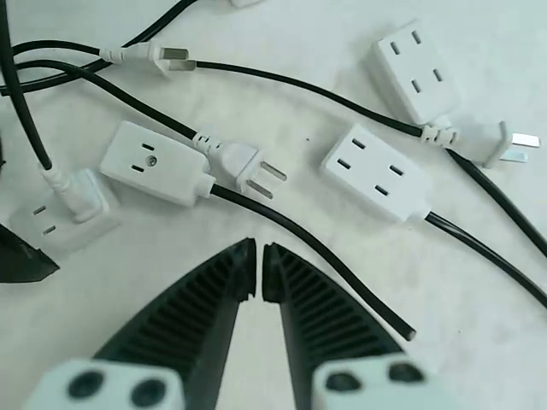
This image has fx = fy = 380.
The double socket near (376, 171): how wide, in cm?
3.0

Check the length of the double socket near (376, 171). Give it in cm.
5.7

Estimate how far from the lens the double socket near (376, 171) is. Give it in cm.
18.8

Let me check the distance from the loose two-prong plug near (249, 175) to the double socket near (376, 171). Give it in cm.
6.5

